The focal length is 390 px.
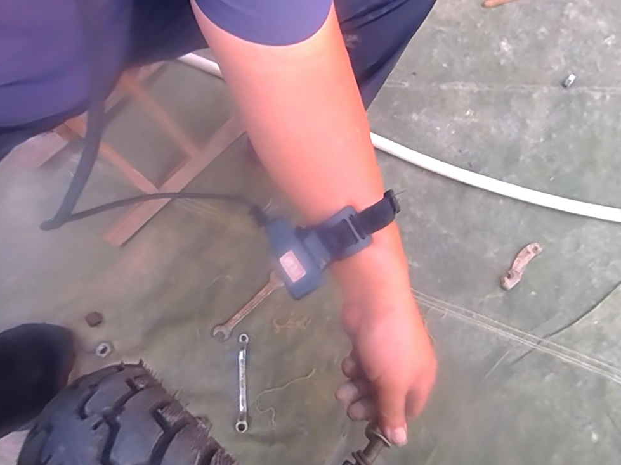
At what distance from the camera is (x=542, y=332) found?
0.583 meters

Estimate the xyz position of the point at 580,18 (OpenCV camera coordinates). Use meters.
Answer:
(0.542, -0.430, 0.745)

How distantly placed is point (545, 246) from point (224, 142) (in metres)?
0.591

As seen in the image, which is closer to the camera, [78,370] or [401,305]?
[401,305]

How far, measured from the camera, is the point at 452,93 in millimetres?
723

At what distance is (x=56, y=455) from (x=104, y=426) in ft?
0.067

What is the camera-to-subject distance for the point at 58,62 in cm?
27.7

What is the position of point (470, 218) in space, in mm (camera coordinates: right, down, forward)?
(277, -23, 651)

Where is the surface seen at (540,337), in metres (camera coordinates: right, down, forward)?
(0.359, 0.165, 0.580)

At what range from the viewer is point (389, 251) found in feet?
1.030

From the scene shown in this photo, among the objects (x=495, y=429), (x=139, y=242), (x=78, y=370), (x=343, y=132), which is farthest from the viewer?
(x=139, y=242)

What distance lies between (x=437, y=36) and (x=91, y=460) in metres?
0.841

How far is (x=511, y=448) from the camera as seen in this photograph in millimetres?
537

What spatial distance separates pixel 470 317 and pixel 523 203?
0.224 m

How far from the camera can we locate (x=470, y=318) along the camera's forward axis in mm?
599

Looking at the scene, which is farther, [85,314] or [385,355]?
[85,314]

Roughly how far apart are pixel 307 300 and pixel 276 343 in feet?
0.274

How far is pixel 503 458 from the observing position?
53.2cm

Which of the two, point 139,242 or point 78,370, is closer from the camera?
point 78,370

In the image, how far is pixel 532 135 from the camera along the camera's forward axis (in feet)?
2.253

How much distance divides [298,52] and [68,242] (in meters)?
0.598

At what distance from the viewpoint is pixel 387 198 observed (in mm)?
323

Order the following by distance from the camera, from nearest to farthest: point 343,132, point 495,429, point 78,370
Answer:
point 343,132, point 495,429, point 78,370
